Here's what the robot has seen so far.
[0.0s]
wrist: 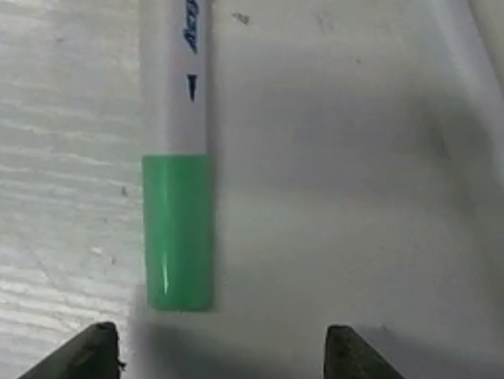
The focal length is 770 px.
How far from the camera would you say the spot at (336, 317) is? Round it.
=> 0.16 meters.
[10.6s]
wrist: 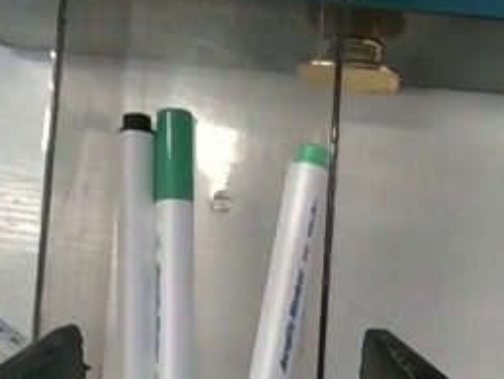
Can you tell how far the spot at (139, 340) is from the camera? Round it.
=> 0.25 meters.
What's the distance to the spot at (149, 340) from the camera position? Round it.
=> 0.25 meters.
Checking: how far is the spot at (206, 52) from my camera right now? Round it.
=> 0.29 meters.
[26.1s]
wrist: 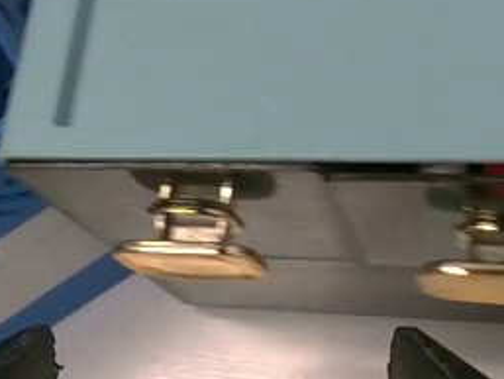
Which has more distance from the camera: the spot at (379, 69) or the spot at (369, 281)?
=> The spot at (369, 281).
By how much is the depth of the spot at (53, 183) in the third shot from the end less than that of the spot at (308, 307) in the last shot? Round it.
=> 0.14 meters.
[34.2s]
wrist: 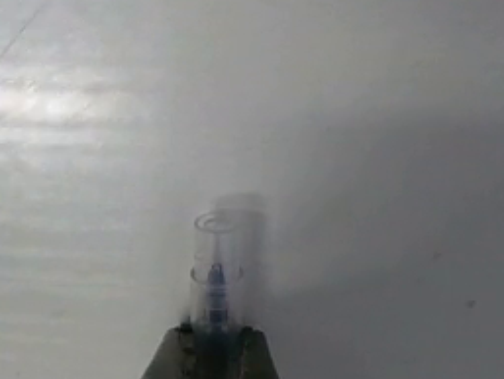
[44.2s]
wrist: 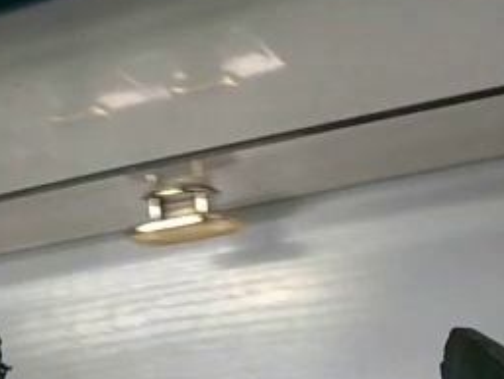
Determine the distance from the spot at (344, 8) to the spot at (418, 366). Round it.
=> 0.14 meters.
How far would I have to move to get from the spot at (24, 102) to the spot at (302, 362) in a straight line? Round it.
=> 0.17 meters.
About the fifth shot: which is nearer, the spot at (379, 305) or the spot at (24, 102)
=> The spot at (379, 305).
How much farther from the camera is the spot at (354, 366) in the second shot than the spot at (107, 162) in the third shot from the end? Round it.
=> 0.14 meters.
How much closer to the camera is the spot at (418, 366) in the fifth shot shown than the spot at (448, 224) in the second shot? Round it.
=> 0.06 meters.
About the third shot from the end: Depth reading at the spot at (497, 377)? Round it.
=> 0.28 meters.
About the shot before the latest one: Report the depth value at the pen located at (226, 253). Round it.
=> 0.14 meters.
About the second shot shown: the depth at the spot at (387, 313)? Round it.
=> 0.33 meters.
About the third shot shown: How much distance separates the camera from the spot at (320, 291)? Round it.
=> 0.27 meters.
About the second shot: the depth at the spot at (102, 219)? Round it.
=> 0.25 meters.
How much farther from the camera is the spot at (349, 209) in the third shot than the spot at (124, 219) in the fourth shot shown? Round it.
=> 0.05 meters.
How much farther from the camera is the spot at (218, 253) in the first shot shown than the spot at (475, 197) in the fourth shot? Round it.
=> 0.02 meters.
